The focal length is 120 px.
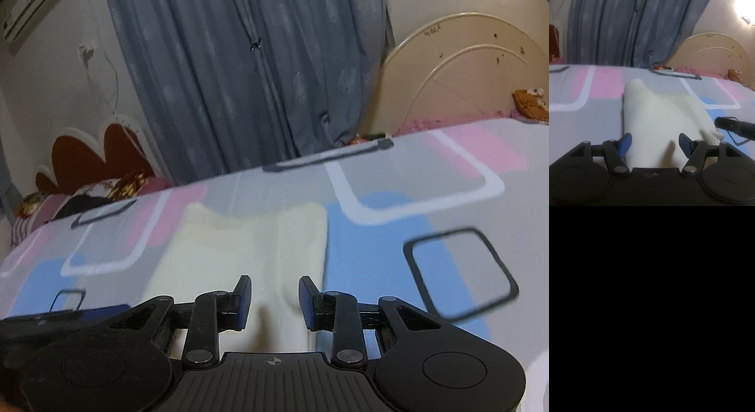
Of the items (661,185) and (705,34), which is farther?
(705,34)

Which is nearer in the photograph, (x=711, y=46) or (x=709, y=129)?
(x=709, y=129)

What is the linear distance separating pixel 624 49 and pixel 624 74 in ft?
2.935

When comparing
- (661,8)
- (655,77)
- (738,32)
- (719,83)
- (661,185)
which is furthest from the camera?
(738,32)

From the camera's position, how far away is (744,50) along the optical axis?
130.5cm

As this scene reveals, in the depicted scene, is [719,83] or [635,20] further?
[635,20]

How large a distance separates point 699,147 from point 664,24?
1199 millimetres

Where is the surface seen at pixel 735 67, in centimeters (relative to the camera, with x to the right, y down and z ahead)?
(136.9, -59.1, 151.8)

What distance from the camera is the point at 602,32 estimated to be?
0.917 m

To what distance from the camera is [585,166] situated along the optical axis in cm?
5.5

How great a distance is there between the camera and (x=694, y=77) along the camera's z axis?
1.633 feet

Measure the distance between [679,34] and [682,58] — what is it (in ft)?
1.079

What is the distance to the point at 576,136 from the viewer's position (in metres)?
0.181

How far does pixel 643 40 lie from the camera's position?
1055 mm

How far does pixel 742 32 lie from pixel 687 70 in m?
1.151

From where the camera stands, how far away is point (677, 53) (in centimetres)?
125.7

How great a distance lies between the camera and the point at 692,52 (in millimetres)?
1277

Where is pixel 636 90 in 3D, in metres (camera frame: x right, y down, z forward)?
(-0.034, -0.028, 0.260)

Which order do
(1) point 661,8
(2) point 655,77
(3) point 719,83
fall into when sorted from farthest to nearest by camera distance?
(1) point 661,8 → (3) point 719,83 → (2) point 655,77

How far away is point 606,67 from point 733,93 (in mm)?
571

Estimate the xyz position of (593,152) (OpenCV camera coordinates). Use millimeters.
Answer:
(-50, 41, 86)

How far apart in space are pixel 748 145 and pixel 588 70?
0.576m

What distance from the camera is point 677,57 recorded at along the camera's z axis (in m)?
1.293
